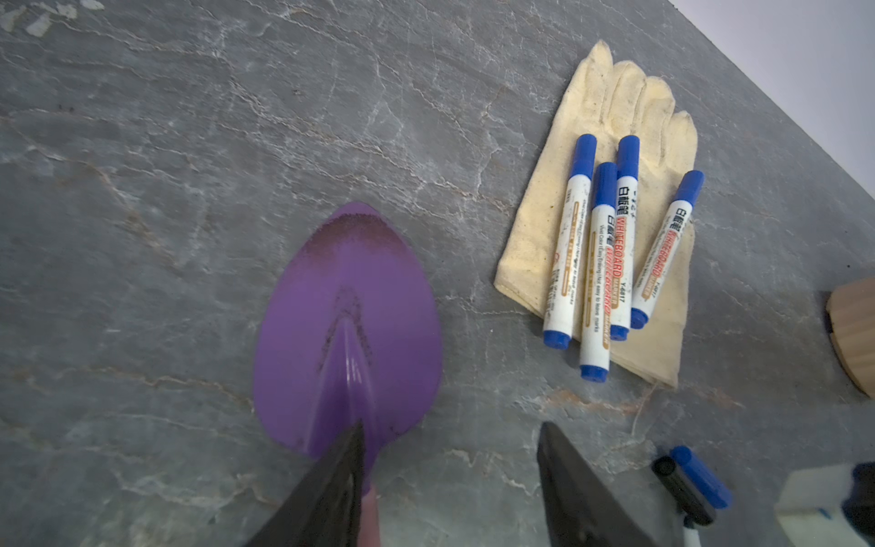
With a gradient filter shading the lower part of the frame, which of the purple trowel or the glove receives heavier shading?
The purple trowel.
With depth measured from the camera, does `depth(the purple trowel) > depth(the glove)` hold?
No.
Which word wrongly describes where the purple trowel is relative to the glove, left or right?
Right.
Would a person facing the camera need to reach to their left to get the glove?
Yes.
Relative to the purple trowel, does the glove belong to the foreground or the background of the shot?
The background.
